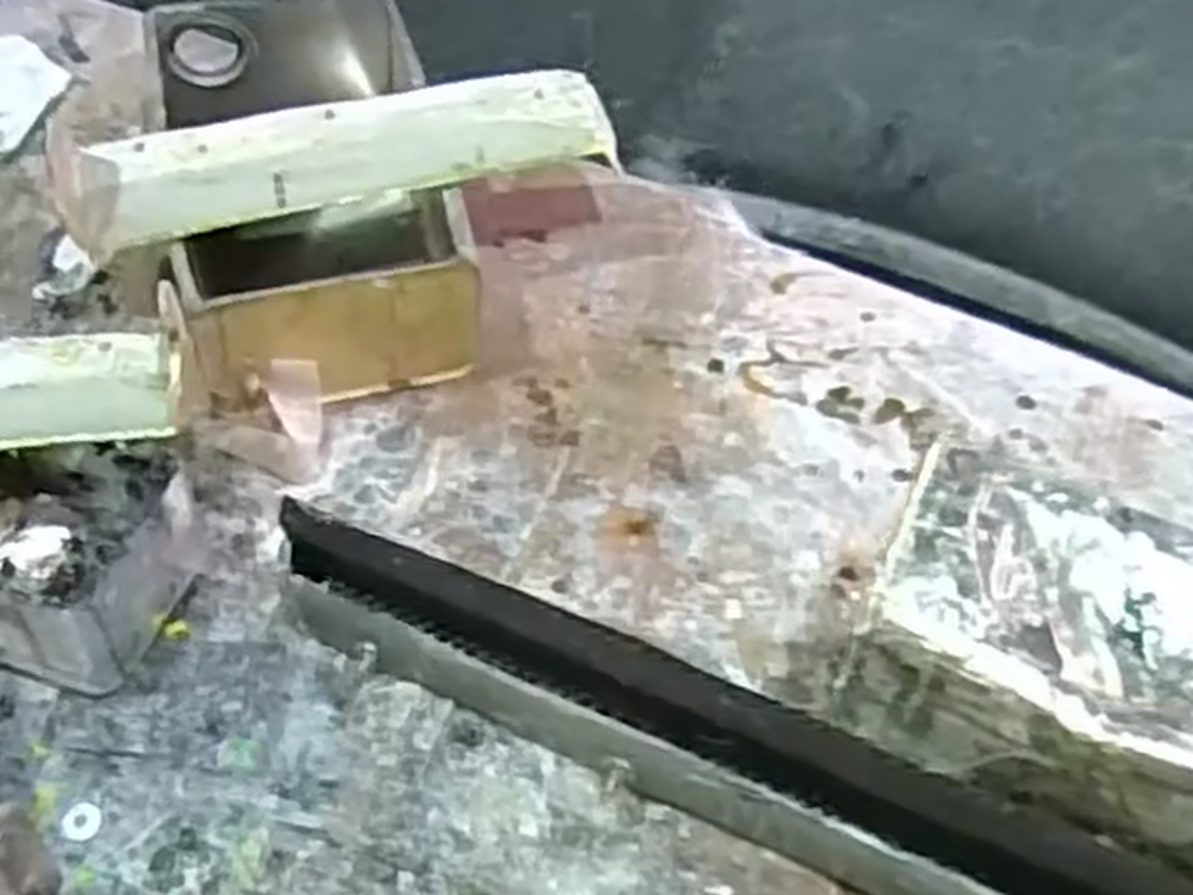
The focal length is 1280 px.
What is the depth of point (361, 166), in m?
0.73
